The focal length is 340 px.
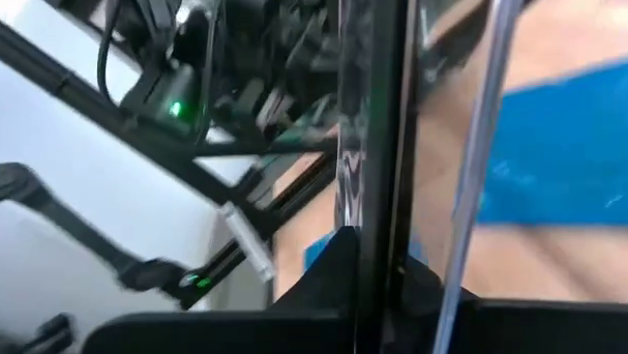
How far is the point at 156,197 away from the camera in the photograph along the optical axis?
2.56 metres

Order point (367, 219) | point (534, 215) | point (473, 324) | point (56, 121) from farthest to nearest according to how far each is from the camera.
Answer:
point (56, 121) → point (534, 215) → point (367, 219) → point (473, 324)

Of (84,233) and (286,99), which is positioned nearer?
(286,99)

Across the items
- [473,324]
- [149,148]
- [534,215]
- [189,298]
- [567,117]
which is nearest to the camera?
[473,324]

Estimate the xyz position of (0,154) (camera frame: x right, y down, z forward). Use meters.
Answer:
(-1.848, -0.130, 2.025)

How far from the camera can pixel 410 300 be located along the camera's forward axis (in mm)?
60

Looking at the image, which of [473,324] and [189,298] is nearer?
[473,324]

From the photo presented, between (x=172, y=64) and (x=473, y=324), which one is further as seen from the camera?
(x=172, y=64)

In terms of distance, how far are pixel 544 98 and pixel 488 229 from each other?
163 millimetres

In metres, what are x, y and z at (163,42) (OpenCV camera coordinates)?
(-0.139, -0.124, 0.314)

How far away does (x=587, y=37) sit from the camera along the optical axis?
369 millimetres

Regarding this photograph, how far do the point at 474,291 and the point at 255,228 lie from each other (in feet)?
1.37

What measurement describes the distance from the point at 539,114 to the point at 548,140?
0.140ft

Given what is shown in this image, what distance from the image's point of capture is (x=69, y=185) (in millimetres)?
2235

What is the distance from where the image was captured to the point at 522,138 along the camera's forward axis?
0.34 meters

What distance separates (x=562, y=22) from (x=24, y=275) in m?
2.25

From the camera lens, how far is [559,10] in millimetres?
434

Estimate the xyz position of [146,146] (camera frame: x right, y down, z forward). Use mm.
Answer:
(-260, -47, 527)

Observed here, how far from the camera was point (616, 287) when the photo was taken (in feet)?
0.70

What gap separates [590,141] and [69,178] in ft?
8.78

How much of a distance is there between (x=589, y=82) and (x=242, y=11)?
342 millimetres

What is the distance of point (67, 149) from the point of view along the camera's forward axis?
7.166 ft

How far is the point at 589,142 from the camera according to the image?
284 millimetres
